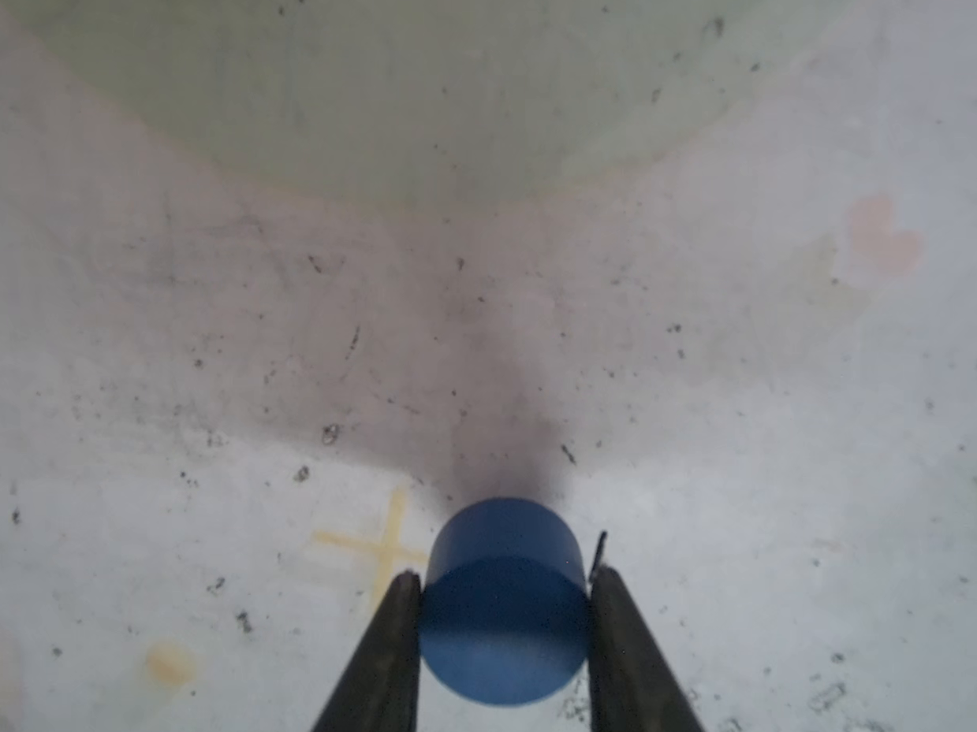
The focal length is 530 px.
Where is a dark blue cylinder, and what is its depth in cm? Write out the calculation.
Location: (506, 601)
Endpoints: (422, 601), (587, 601)
Apparent span = 587 - 422 = 165 px
True span ≈ 2.7 cm
Distance from the camera = focal length * true span / apparent span = 530 * 2.7 / 165 = 8.7 cm
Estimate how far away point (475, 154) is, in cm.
9.9
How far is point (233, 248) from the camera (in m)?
0.104
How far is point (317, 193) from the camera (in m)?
0.101
